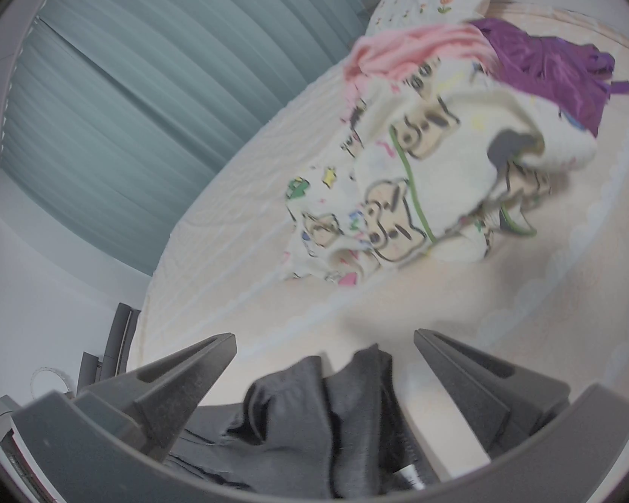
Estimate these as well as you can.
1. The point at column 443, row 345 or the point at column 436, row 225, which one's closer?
the point at column 443, row 345
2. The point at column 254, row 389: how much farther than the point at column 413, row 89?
0.064 m
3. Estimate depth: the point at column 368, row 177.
0.121 m
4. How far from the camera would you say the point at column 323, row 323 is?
0.164 m
